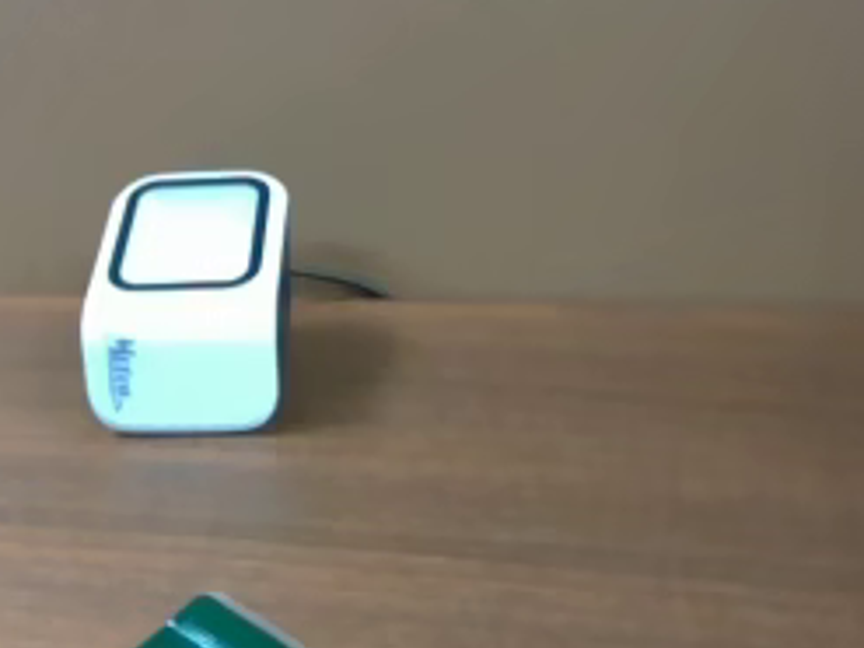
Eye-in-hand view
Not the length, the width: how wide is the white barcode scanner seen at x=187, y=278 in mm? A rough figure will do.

around 91mm

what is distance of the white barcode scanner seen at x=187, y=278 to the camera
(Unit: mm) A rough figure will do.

around 522mm

